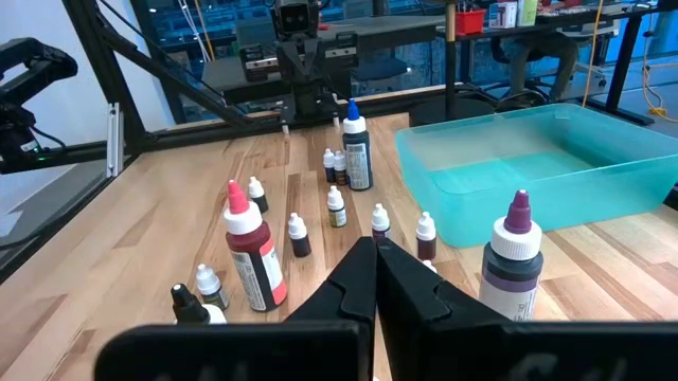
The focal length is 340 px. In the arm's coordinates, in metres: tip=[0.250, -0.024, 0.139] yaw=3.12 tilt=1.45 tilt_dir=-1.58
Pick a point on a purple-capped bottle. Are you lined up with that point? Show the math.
Purple-capped bottle: pixel (512, 255)
Going straight down, the gripper lands: below the image
Error right in the image ~ 0.079 m
Error up in the image ~ 0.075 m
Image right, in the arm's axes = (cos(yaw), sin(yaw)) = (cos(3.12), sin(3.12)) = (-1.000, 0.022)
Image up, in the arm's axes = (-sin(yaw), cos(yaw)) = (-0.022, -1.000)
Move = error right * image right + error up * image up = 0.079 * (-1.000, 0.022) + 0.075 * (-0.022, -1.000) = (-0.081, -0.073) m
Goal = tip + move = (0.250, -0.024) + (-0.081, -0.073) = (0.169, -0.097) m
Distance to move = sqrt((-0.081)**2 + (-0.073)**2) = 0.109 m
Lined up (within 0.02 m)? 0.109 >= 0.02, so no
